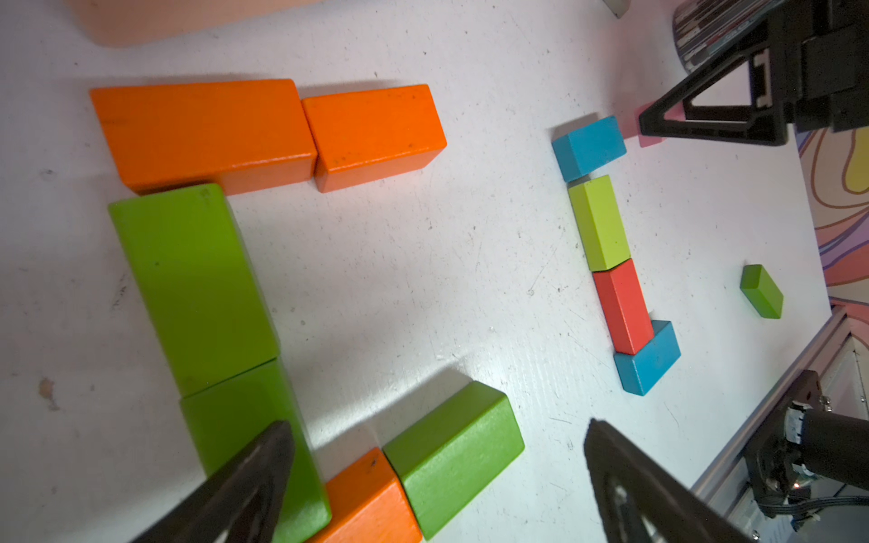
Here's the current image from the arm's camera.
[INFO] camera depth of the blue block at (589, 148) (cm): 20.9
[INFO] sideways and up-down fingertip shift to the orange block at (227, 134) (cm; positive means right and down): -7.1, -7.9
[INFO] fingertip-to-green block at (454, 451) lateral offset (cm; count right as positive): +0.8
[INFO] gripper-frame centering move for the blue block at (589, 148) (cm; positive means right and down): +10.7, -6.2
